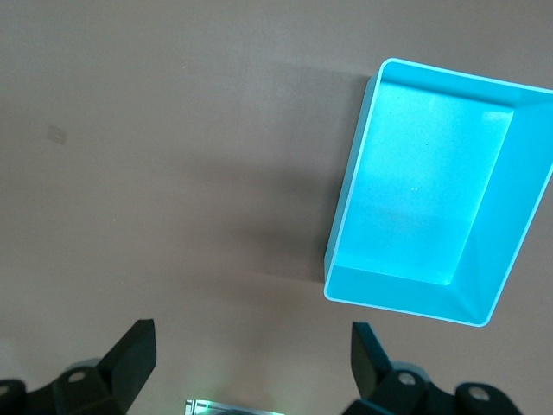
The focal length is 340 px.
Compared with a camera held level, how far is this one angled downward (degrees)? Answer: 74
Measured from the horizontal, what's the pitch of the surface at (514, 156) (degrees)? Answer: 88
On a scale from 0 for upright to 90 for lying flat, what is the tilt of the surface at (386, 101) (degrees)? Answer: 89
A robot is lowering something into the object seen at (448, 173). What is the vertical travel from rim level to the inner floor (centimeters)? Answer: 10
